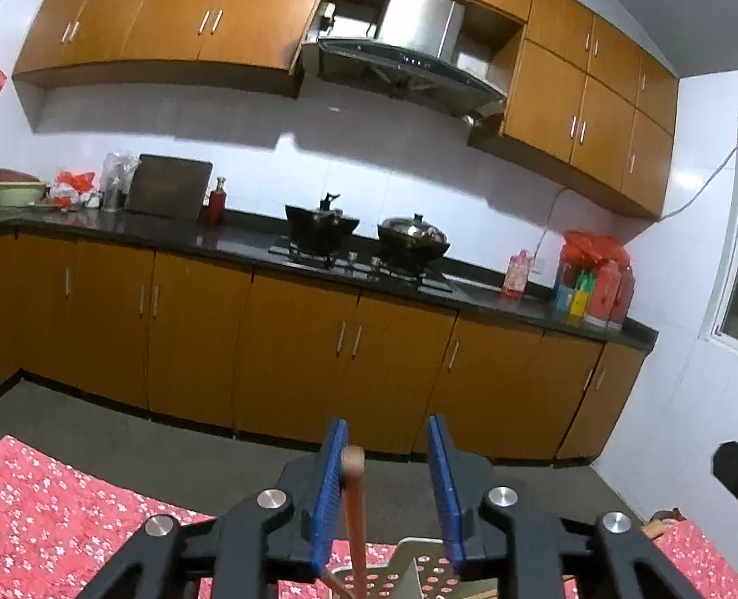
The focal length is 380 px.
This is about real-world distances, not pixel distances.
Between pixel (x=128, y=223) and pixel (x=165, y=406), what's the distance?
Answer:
77 cm
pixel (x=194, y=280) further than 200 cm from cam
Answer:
nope
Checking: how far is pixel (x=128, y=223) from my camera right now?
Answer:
132 cm
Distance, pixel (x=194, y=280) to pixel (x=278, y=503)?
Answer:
130 cm
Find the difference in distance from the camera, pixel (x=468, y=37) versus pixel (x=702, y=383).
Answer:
41 cm
